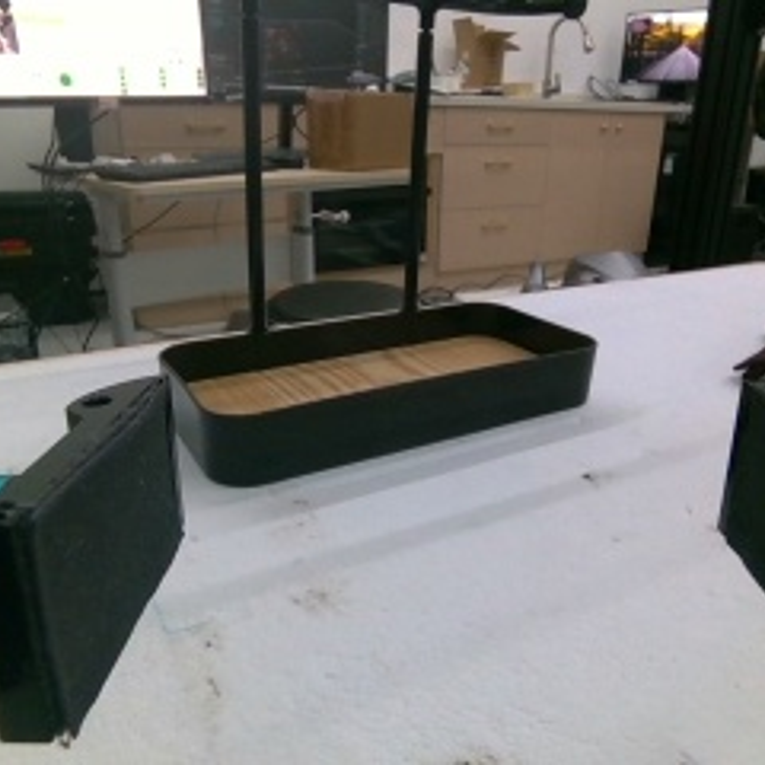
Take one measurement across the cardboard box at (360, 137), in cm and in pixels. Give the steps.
Actual size ≈ 16.5 cm
Opposite edges: (360, 94), (360, 167)
Apparent size = 167 - 94 = 73 px
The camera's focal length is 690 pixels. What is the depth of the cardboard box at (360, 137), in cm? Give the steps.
Distance from the camera = focal length × actual size / apparent size = 690 × 16.5 / 73 = 156.0 cm
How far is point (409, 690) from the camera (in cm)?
17.5
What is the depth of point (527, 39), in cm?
334.8
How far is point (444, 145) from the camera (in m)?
2.91
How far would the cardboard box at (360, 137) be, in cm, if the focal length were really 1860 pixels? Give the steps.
Distance from the camera = focal length × actual size / apparent size = 1860 × 16.5 / 73 = 420.4 cm
